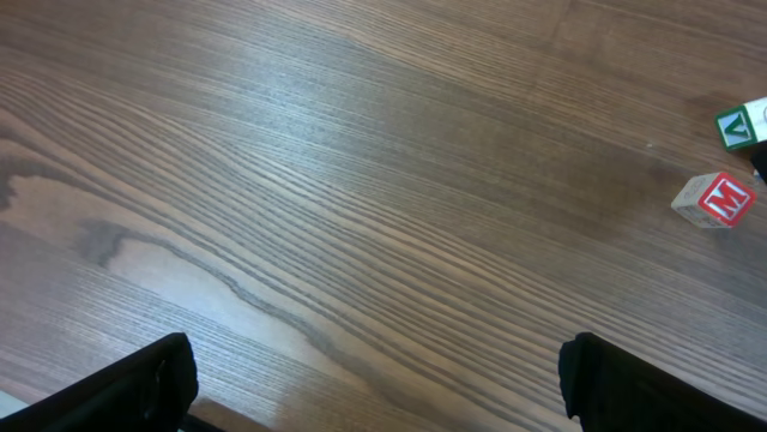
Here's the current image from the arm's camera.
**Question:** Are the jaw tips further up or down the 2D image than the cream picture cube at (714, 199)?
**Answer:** Down

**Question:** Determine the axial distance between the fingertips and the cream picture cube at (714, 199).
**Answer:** 7.2 inches

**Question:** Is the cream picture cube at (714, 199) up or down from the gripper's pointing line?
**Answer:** Down

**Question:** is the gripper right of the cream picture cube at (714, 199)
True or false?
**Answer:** False

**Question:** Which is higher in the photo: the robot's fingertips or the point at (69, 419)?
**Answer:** The robot's fingertips

